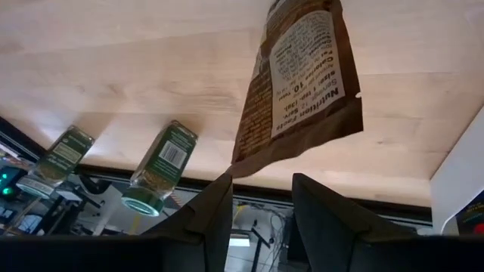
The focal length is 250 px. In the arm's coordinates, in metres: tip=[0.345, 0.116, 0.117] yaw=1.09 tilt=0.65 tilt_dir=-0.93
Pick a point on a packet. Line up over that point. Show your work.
Packet: pixel (299, 78)
Where the gripper would land: (309, 39)
Gap right in the picture ≈ 0.003 m
Gap up in the picture ≈ 0.026 m (as if seen from straight overhead; perspective puts the point's pixel below the landing spot)
Picture right, in the arm's axes = (cos(yaw), sin(yaw)) = (cos(1.09), sin(1.09)) = (0.462, 0.887)
Picture up, in the arm's axes = (-sin(yaw), cos(yaw)) = (-0.887, 0.462)
Move = gap right · picture right + gap up · picture up = 0.003 · (0.462, 0.887) + 0.026 · (-0.887, 0.462) = (-0.022, 0.015) m
Target = tip + move = (0.345, 0.116) + (-0.022, 0.015) = (0.323, 0.131) m
Distance to move = √((-0.022)² + 0.015²) = 0.027 m
Lined up to begin with (within 0.02 m)? 0.027 ≥ 0.02, so no
